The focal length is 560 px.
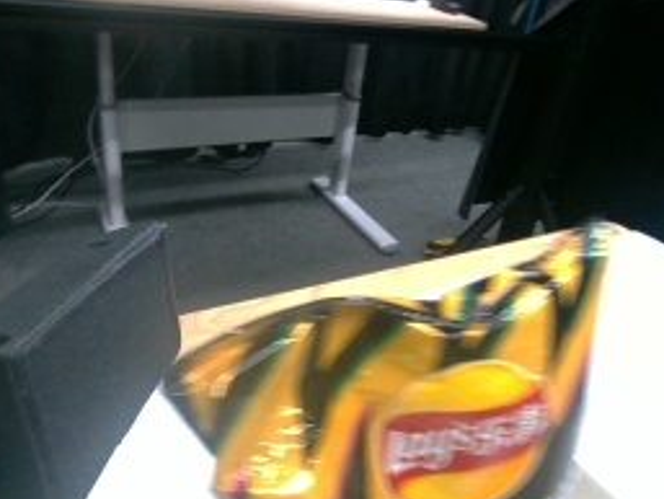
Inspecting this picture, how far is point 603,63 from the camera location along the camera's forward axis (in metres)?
1.482

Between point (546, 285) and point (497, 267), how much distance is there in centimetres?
42.0

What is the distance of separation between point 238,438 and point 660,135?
154.4cm

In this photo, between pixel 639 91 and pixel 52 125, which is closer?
pixel 639 91

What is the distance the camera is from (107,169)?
5.300 ft

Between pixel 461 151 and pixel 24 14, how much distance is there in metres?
2.161

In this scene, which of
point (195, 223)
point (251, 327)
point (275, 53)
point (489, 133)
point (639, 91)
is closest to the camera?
point (251, 327)

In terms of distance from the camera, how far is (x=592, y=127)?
1.548 meters

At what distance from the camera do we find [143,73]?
6.391 feet

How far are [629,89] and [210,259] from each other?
126.6 cm

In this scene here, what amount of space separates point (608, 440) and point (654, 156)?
126.0 cm

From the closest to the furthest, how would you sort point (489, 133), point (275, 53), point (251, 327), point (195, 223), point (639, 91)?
1. point (251, 327)
2. point (639, 91)
3. point (489, 133)
4. point (195, 223)
5. point (275, 53)

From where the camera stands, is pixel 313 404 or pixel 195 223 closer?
pixel 313 404

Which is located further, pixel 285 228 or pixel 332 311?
pixel 285 228

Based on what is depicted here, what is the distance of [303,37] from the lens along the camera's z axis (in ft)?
3.606

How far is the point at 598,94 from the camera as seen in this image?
4.985ft

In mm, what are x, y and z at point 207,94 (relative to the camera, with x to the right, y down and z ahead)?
(-445, -565, 2105)

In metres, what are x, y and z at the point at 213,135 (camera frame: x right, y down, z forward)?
(-0.361, -0.351, 1.783)

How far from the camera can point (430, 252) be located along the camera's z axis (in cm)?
185.7

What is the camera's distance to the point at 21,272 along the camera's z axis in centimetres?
152.9

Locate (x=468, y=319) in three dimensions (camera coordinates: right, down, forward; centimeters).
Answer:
(4.3, 2.2, 17.0)

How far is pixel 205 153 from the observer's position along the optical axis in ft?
7.419

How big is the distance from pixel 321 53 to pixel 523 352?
7.309 ft
